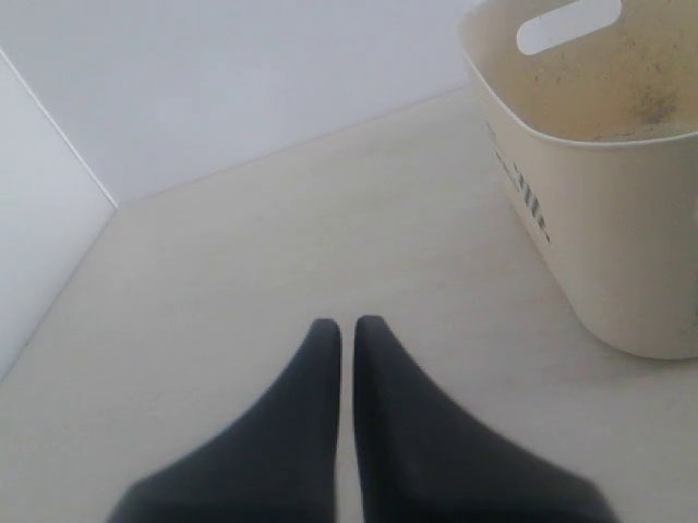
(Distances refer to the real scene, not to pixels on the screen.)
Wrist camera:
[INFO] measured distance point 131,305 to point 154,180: 26 cm.
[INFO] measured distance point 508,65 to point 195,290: 34 cm.
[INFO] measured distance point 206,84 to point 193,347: 35 cm.
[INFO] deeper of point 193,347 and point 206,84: Point 206,84.
